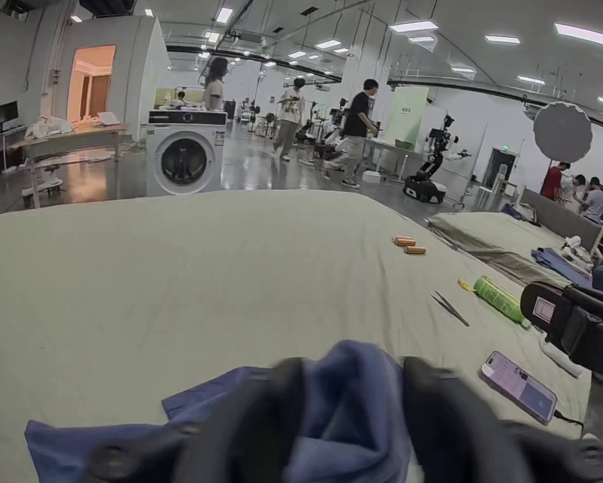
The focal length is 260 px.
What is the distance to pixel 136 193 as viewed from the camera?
2.401 m

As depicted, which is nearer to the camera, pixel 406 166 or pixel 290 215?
pixel 290 215

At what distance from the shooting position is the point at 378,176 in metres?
4.449

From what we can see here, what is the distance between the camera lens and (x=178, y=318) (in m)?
0.382

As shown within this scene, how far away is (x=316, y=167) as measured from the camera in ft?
16.414

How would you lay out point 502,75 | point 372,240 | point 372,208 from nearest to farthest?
point 372,240 → point 372,208 → point 502,75

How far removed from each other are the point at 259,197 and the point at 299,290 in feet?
1.798

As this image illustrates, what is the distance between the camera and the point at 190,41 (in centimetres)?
629.9

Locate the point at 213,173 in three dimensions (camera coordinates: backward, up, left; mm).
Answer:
(-1909, 515, 684)

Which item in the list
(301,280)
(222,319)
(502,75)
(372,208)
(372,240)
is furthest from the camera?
(502,75)

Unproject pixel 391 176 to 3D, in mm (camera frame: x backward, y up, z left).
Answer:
(-5530, 1507, -2012)

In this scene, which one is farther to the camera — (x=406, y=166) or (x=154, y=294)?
(x=406, y=166)

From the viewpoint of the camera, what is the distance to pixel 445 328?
16.74 inches

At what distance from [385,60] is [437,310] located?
787.4 centimetres

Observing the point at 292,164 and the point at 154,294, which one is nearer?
the point at 154,294

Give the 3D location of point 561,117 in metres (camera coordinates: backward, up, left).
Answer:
(-1.756, 1.560, -2.979)

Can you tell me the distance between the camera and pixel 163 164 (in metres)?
1.738

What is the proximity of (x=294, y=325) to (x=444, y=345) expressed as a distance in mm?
264

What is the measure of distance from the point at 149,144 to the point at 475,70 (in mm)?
11245

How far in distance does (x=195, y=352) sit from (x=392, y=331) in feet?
1.050

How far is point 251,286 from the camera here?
0.486m

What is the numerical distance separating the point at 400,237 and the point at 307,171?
12.963ft

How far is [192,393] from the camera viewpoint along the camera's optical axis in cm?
26.8
